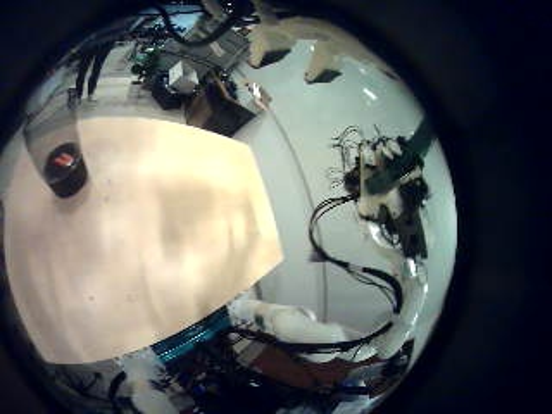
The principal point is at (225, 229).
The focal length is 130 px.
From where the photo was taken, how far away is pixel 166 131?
0.401 meters

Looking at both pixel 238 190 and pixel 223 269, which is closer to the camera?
pixel 223 269

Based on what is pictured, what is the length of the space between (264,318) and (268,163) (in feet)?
4.142

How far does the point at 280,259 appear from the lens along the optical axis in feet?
2.390

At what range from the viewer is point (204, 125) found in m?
1.121

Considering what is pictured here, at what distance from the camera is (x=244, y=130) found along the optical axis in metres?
1.245

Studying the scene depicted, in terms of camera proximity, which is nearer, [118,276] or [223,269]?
[118,276]

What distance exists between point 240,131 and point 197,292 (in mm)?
1641

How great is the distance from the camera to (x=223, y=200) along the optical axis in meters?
0.522

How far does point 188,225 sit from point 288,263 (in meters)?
1.129

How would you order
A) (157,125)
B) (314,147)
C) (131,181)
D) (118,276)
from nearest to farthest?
1. (118,276)
2. (131,181)
3. (157,125)
4. (314,147)

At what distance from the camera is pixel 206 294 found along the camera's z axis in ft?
1.305

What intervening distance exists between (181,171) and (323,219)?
1.040 m

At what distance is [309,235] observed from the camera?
31.8 centimetres

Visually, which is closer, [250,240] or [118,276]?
[118,276]

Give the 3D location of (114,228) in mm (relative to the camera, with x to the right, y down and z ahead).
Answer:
(-284, -2, 268)

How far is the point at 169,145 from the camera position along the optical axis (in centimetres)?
40.5

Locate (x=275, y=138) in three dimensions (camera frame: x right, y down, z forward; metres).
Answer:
(0.478, -0.870, 1.027)

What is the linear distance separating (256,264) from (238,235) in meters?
0.168

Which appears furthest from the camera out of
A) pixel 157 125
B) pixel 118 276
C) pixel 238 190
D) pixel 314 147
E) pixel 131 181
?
pixel 314 147

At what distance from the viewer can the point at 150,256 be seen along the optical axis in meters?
0.317

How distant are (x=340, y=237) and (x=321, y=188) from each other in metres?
0.405

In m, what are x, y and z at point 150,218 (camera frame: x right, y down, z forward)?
(-0.211, -0.032, 0.335)
